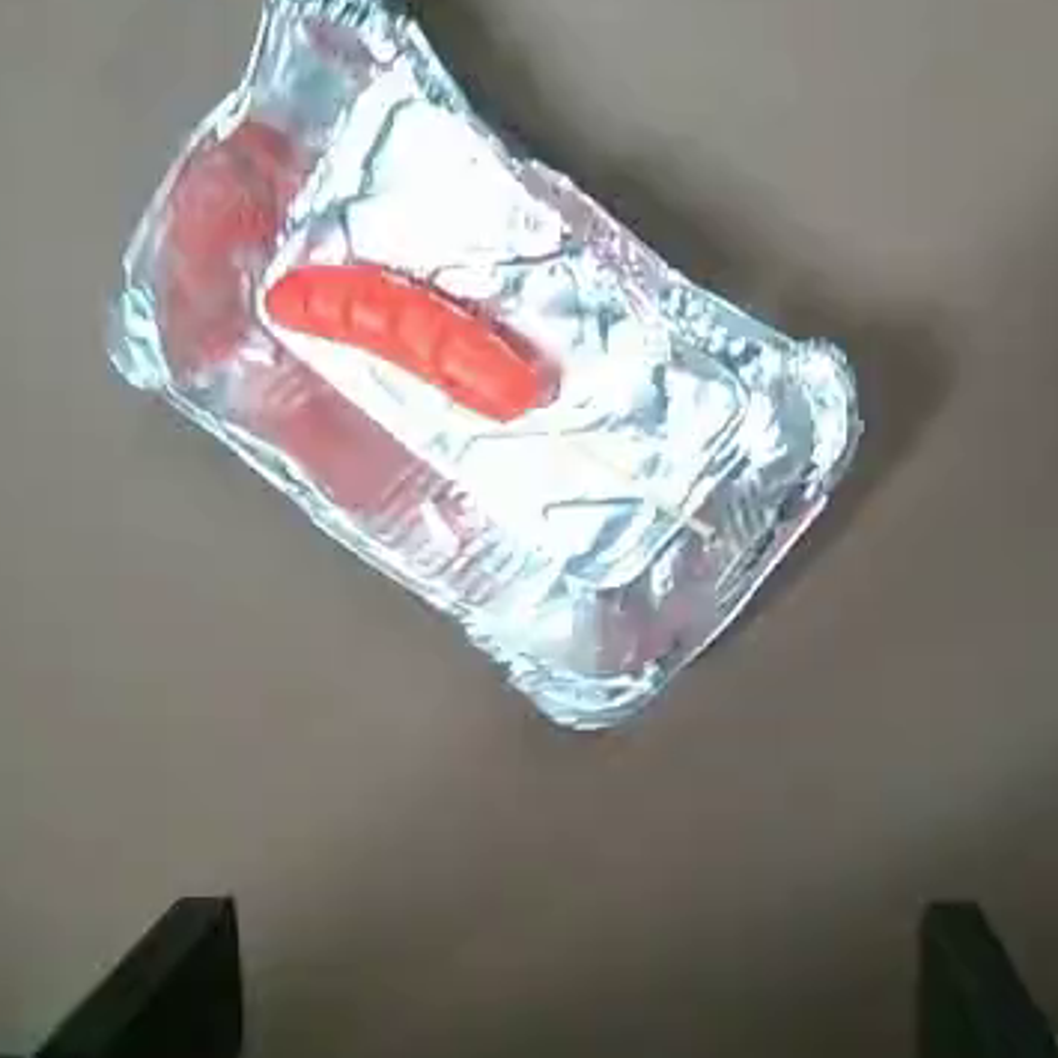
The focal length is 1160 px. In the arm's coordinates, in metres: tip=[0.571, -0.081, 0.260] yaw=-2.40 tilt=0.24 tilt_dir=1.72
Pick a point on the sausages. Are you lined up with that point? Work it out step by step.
Sausages: pixel (400, 341)
Where the gripper would land: (734, 463)
Offset right in the image ≈ -0.117 m
Offset up in the image ≈ 0.038 m
Image right, in the arm's axes = (cos(yaw), sin(yaw)) = (cos(-2.40), sin(-2.40)) = (-0.737, -0.675)
Image up, in the arm's axes = (-sin(yaw), cos(yaw)) = (0.675, -0.737)
Move = offset right · image right + offset up · image up = -0.117 · (-0.737, -0.675) + 0.038 · (0.675, -0.737) = (0.112, 0.051) m
Goal = tip + move = (0.571, -0.081) + (0.112, 0.051) = (0.683, -0.030) m
Length of the move = √(0.112² + 0.051²) = 0.123 m
Lined up (within 0.02 m)? 0.123 ≥ 0.02, so no
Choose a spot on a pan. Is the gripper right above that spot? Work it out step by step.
Pan: pixel (675, 451)
Where the gripper would land: (734, 463)
Offset right in the image ≈ -0.021 m
Offset up in the image ≈ 0.002 m
Image right, in the arm's axes = (cos(yaw), sin(yaw)) = (cos(-2.40), sin(-2.40)) = (-0.737, -0.675)
Image up, in the arm's axes = (-sin(yaw), cos(yaw)) = (0.675, -0.737)
Move = offset right · image right + offset up · image up = -0.021 · (-0.737, -0.675) + 0.002 · (0.675, -0.737) = (0.017, 0.013) m
Goal = tip + move = (0.571, -0.081) + (0.017, 0.013) = (0.588, -0.068) m
Length of the move = √(0.017² + 0.013²) = 0.021 m
Lined up (within 0.02 m)? 0.021 ≥ 0.02, so no
